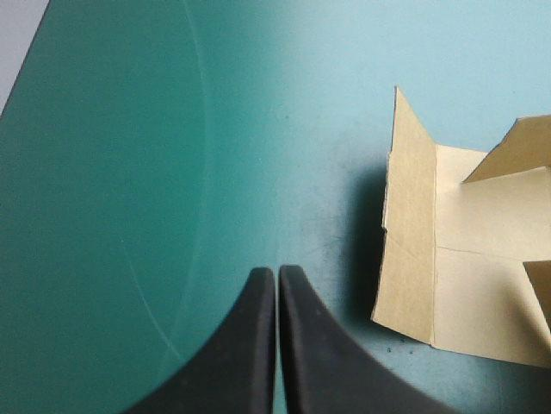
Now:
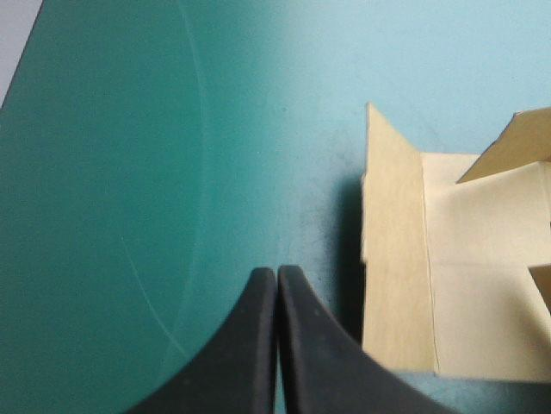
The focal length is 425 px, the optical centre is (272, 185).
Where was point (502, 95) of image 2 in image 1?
[503, 109]
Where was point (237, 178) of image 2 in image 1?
[238, 184]
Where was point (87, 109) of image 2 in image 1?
[90, 110]
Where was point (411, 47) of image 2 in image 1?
[414, 58]
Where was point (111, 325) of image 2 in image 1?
[107, 328]
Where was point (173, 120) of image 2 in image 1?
[176, 123]
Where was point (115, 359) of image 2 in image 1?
[111, 362]
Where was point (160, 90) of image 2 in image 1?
[164, 93]
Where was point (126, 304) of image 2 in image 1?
[123, 307]
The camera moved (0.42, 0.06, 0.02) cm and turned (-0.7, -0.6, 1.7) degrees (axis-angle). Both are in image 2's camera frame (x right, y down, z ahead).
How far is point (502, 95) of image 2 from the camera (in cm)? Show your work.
In image 1: (503, 109)
Lens distortion: small
With the camera's turn undone = (503, 109) rotated by (0.7, 0.6, -1.7) degrees = (507, 96)
Disparity in x = 507 - 502 = 5 px, too small to triangulate
Depth: about 39.8 cm
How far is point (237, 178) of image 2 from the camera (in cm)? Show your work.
In image 1: (238, 184)
Lens distortion: small
With the camera's turn undone = (238, 184) rotated by (0.7, 0.6, -1.7) degrees = (242, 180)
Disparity in x = 242 - 237 = 5 px, too small to triangulate
Depth: about 35.3 cm
